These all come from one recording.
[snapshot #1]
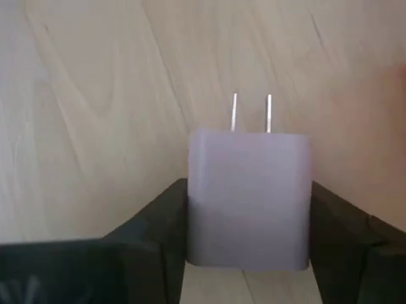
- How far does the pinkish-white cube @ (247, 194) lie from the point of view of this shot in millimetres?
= 82
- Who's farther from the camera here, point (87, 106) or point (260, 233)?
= point (87, 106)
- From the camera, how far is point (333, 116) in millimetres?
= 104
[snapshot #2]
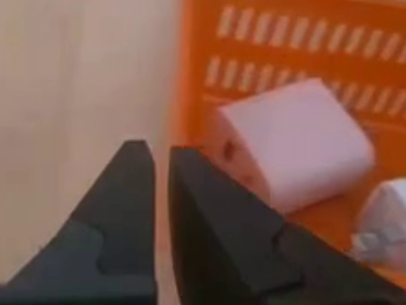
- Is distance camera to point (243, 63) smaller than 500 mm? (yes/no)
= Yes
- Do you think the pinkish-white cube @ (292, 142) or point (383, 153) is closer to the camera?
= pinkish-white cube @ (292, 142)
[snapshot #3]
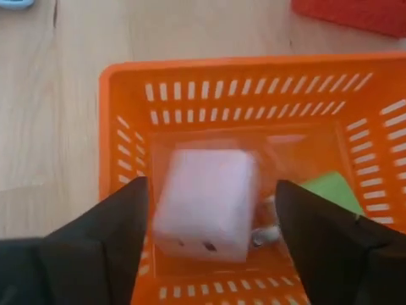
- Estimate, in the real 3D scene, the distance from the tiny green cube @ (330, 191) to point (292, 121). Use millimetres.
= 55
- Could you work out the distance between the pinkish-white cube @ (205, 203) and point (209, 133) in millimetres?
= 62
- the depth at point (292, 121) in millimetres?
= 176
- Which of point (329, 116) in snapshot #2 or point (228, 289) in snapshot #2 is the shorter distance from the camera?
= point (228, 289) in snapshot #2
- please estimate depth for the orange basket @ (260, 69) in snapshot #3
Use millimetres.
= 131
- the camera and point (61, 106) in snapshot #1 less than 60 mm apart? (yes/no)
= No
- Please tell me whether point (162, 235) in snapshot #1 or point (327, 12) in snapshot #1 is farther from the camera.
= point (327, 12) in snapshot #1
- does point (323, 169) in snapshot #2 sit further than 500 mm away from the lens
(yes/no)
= No
